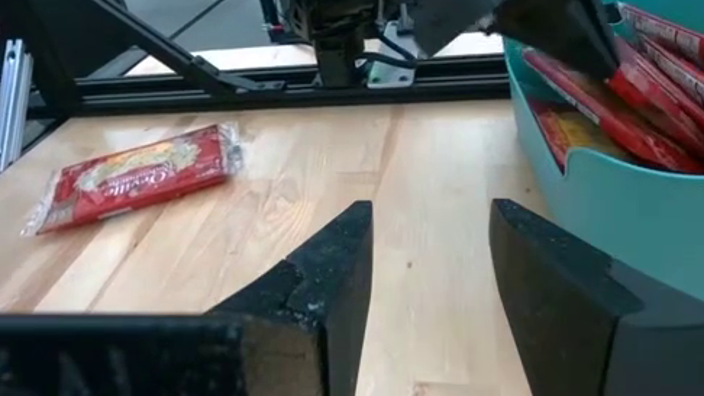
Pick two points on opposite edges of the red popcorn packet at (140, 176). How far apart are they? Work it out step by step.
Real size ≈ 18.7 cm
Endpoints: (39, 205), (239, 149)
Size in the image = √((239 - 39)² + (205 - 149)²) = 208 px
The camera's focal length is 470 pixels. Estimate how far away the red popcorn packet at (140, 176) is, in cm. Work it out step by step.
Depth = focal length · real size / size in the image = 470 · 18.7 / 208 = 42.3 cm
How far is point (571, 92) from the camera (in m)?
0.330
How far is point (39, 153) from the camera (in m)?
0.524
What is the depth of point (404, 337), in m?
0.281
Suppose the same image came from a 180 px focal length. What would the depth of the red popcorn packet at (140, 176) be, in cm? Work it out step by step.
Depth = focal length · real size / size in the image = 180 · 18.7 / 208 = 16.2 cm
